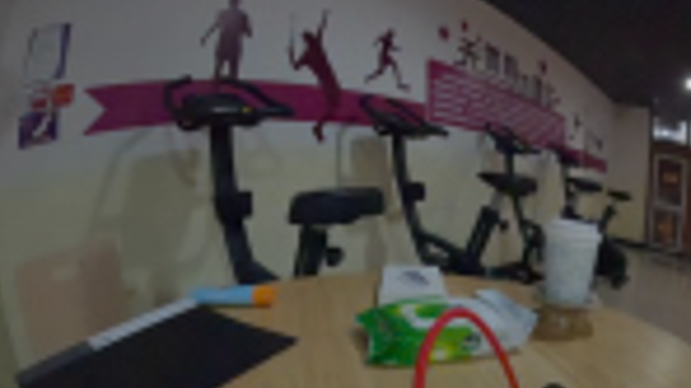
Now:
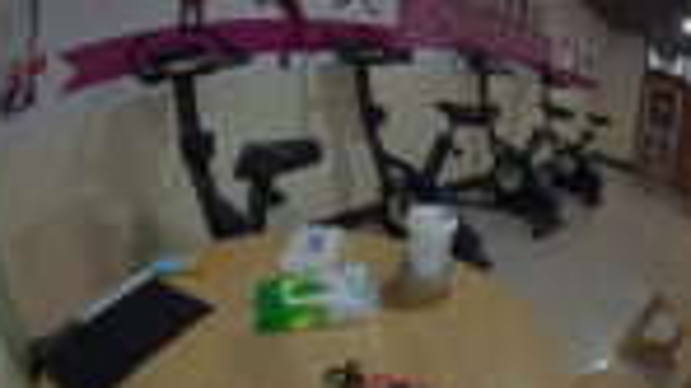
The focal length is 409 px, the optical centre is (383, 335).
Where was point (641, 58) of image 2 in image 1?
[646, 131]
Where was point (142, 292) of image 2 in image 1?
[184, 320]
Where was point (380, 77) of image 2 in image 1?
[414, 153]
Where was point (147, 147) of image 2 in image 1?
[174, 208]
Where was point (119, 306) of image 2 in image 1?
[150, 333]
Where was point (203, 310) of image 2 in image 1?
[282, 343]
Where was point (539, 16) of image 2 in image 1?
[552, 95]
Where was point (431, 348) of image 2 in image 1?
[613, 377]
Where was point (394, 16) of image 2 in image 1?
[423, 92]
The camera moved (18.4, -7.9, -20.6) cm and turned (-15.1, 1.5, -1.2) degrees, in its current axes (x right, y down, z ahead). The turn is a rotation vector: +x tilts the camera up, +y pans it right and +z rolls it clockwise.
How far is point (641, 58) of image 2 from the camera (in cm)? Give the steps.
Match in image 1: (646, 131)
Lens distortion: too large to triangulate
Depth ≈ 459.7 cm
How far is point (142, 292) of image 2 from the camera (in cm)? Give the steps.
Match in image 1: (184, 320)
Lens distortion: too large to triangulate
Depth ≈ 71.0 cm
